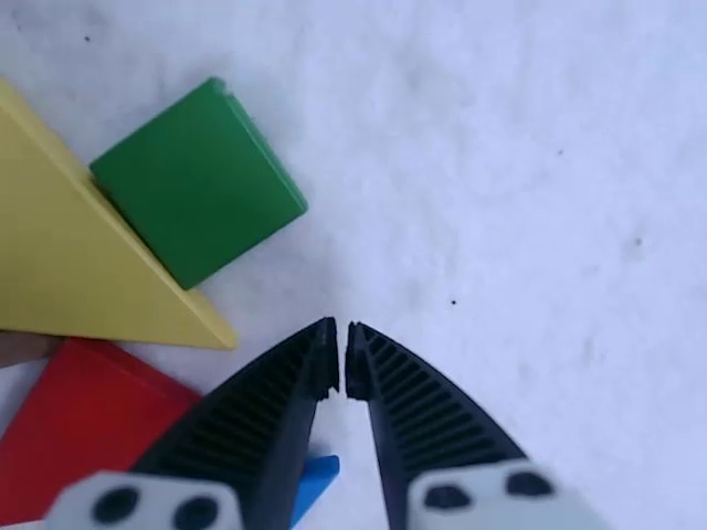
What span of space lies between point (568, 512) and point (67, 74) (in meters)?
0.133

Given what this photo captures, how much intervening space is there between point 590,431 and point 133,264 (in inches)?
5.15

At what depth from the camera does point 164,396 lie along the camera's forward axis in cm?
12.6

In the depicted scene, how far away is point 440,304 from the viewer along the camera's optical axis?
13.3cm

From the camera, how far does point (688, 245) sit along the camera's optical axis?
0.132 meters

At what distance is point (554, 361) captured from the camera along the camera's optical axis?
0.454 feet

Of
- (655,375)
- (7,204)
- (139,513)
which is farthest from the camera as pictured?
(655,375)

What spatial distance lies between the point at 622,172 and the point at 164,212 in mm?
112

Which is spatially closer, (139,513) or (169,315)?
(139,513)

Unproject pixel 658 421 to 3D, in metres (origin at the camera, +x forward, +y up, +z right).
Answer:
(0.144, -0.045, 0.085)

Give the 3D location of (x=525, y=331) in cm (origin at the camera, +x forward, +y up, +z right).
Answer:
(13.6, -1.8, 4.3)

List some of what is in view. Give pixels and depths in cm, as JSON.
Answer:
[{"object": "green square", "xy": [199, 182], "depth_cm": 11.3}]

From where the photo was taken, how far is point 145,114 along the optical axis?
11.7 cm

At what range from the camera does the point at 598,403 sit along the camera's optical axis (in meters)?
0.142

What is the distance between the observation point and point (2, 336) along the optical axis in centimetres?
11.6

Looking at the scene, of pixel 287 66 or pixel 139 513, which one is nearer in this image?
pixel 139 513

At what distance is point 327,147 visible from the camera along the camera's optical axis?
0.398ft

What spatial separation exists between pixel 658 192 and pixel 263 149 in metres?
0.100
